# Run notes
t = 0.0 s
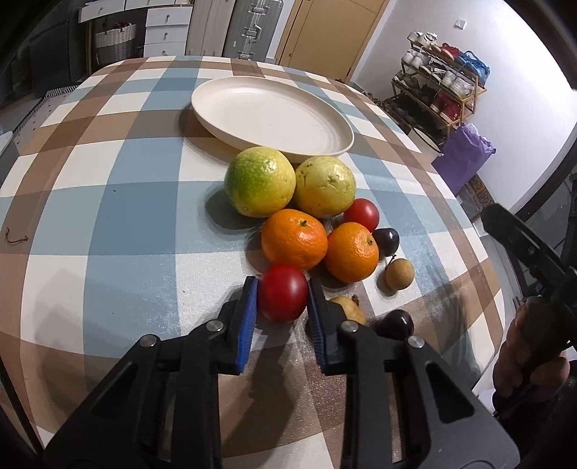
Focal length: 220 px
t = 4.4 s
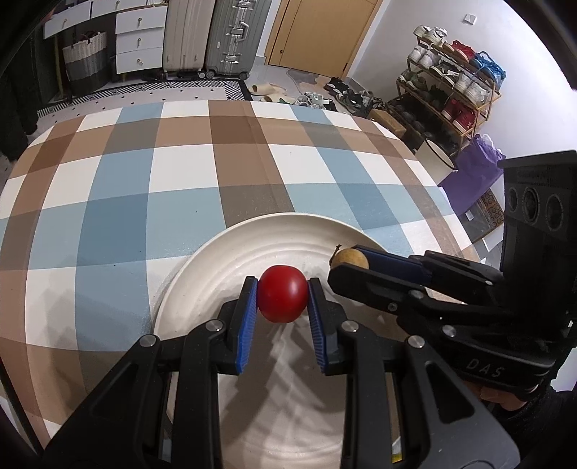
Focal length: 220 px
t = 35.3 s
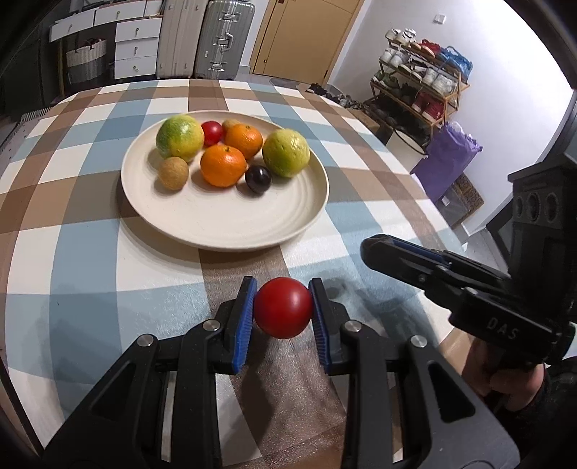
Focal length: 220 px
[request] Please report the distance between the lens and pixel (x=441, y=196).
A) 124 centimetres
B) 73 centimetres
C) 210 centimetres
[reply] A
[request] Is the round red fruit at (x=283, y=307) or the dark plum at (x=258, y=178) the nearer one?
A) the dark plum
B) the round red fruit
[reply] B
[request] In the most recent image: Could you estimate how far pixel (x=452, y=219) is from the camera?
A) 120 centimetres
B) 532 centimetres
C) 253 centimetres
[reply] A
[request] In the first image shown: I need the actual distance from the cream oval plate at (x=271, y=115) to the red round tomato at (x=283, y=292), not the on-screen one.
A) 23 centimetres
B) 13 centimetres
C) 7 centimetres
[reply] A
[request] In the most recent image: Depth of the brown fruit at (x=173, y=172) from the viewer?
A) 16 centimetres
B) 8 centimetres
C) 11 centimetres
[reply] A
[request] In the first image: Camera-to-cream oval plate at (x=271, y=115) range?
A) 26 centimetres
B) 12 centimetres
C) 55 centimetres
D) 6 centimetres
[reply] A
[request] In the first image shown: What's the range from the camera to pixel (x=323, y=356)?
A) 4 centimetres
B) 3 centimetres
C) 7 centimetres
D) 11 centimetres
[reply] C
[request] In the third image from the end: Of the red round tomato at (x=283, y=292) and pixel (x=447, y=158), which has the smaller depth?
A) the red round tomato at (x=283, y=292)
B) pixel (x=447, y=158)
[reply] A
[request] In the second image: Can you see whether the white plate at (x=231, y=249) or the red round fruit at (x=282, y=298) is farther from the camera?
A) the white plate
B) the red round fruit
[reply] A
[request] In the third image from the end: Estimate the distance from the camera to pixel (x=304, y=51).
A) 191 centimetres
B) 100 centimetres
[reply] A
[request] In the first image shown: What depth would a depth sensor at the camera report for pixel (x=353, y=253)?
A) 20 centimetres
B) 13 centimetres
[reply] B
